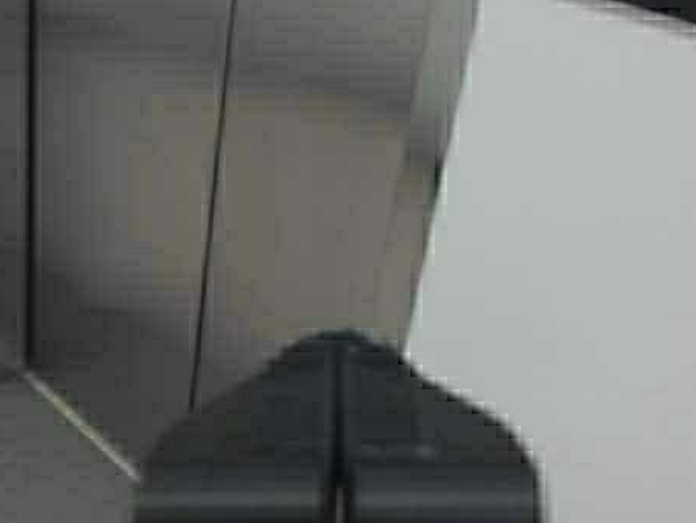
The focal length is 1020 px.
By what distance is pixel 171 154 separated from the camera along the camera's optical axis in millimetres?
1580

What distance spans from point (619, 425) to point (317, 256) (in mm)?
657

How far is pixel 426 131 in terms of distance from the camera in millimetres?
860

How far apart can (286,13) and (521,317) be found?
65.9cm

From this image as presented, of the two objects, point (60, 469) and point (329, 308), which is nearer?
point (329, 308)

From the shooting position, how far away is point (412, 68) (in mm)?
1177

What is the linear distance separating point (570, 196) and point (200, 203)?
0.867m

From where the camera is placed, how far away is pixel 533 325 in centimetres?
83.0

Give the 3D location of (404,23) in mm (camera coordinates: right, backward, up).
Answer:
(66, -1194, 274)

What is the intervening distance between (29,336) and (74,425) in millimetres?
224

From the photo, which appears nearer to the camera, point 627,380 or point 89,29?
point 627,380

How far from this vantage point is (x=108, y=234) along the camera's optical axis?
176.0 centimetres

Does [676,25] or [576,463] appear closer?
[676,25]

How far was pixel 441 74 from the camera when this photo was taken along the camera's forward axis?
0.838m

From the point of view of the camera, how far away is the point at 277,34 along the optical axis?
4.452 ft

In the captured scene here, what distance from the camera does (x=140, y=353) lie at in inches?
69.48

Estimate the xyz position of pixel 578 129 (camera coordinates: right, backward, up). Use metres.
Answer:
(0.172, -0.765, 0.098)

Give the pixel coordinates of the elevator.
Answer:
(228,153)
